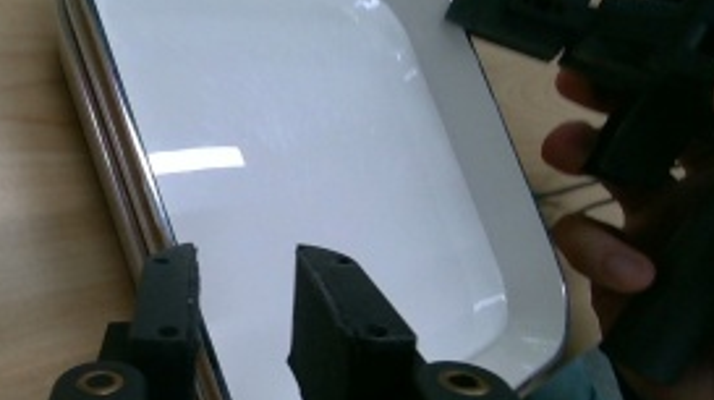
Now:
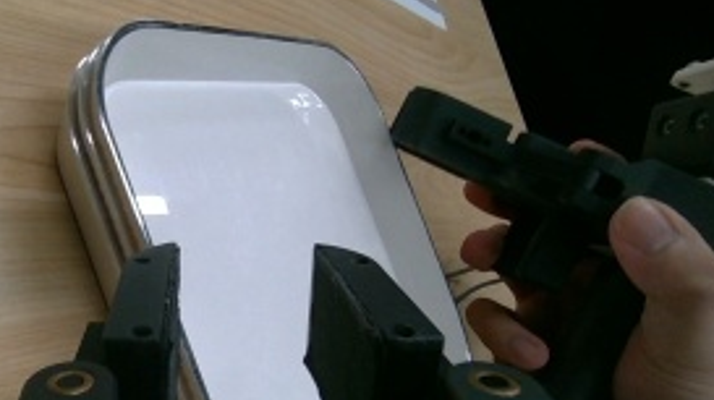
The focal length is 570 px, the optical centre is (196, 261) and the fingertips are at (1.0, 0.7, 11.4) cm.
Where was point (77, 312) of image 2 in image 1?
[97, 281]
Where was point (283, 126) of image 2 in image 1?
[339, 34]
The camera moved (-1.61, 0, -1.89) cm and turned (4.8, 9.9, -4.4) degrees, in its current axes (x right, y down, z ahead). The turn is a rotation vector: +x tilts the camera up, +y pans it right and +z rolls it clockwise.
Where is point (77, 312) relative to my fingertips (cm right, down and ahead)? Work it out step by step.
Same point in image 1: (97, 281)
Lens distortion: small
Without the rotation = (97, 281) rotated by (-4.8, -9.9, 4.4) degrees = (-13, 319)
Parallax in x = -13 - 77 = -90 px
Pixels from centre = -13 - 196 = -209 px
Depth = (focal length * move right - pixels from centre * move ahead) / parallax = (570 * (-1.61) - (-209) * (-1.89)) / (-90) = (-917.7 - 395.01) / (-90) = -1312.71 / (-90) = 14.6 cm
Right of the camera = (x - centre x) * depth / focal length = (77 - 196) * 14.6 / 570 = -3.0 cm
Down from the camera = (y - centre y) * depth / focal length = (312 - 261) * 14.6 / 570 = 1.3 cm
Offset = (right, down, depth) - fingertips = (-3.0, 1.3, 14.6) - (1.0, 0.7, 11.4) = (-4.0, 0.6, 3.2) cm
Would the fingertips close on that exact spot? no
